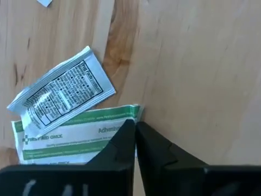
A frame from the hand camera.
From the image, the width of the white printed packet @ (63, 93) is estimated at 3 centimetres.
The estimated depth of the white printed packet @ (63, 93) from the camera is 10 centimetres.
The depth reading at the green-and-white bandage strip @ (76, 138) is 10 centimetres.
